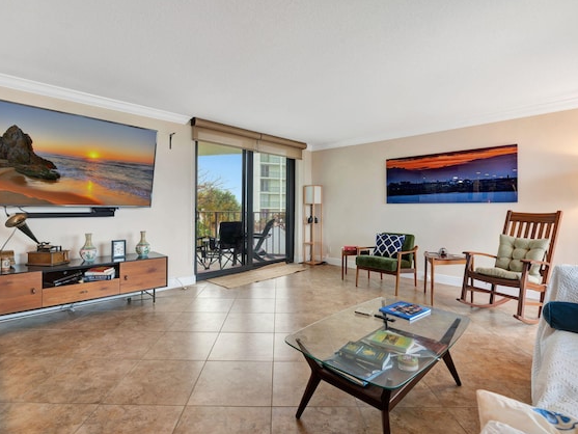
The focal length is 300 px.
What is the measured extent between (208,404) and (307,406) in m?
0.56

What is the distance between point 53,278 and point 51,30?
7.01ft

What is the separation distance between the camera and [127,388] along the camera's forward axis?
69.1 inches

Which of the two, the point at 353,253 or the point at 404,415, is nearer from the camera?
the point at 404,415

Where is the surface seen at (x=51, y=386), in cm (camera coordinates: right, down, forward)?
(-147, 105, 174)

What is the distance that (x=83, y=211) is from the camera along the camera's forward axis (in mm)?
3173

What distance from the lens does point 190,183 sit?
13.4 feet

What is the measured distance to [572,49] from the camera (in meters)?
2.44

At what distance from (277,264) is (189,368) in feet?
11.7

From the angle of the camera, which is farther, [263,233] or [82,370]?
[263,233]

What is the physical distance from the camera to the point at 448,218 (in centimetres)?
442

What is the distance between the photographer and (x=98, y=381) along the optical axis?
1.82 meters

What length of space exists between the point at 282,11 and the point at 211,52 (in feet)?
2.45

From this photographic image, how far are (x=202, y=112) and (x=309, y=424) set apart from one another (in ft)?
11.6

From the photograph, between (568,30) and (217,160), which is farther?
(217,160)

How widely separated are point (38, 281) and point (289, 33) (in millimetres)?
2954

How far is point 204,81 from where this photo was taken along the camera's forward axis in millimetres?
2871

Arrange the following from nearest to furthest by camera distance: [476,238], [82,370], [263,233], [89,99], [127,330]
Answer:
[82,370] → [127,330] → [89,99] → [476,238] → [263,233]

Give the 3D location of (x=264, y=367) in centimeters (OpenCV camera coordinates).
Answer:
(-18, 104, 205)

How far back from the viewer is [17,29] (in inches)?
78.6

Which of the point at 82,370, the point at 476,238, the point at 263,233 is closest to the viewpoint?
the point at 82,370

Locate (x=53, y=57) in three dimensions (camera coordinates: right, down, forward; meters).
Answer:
(-1.98, -1.33, 2.37)

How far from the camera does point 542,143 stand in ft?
12.2
